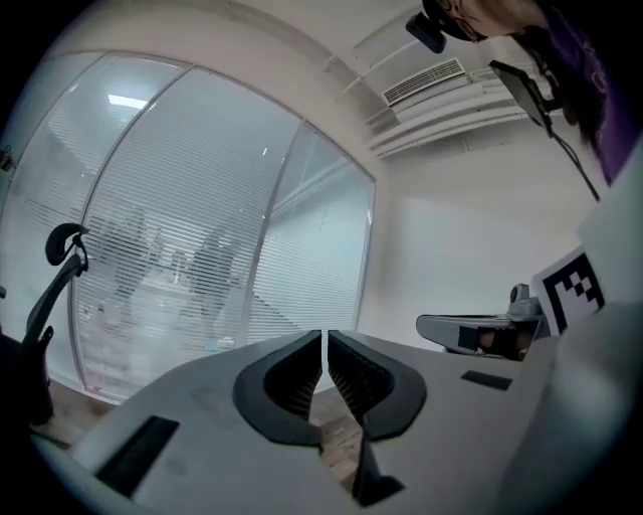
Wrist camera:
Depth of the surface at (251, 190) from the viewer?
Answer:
approx. 0.848 meters
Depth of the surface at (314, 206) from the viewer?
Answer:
approx. 1.153 meters
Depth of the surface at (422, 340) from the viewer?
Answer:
approx. 1.160 meters
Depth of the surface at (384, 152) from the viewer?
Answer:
approx. 1.604 meters
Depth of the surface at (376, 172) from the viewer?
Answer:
approx. 1.691 meters
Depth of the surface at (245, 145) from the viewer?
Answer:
approx. 0.800 meters
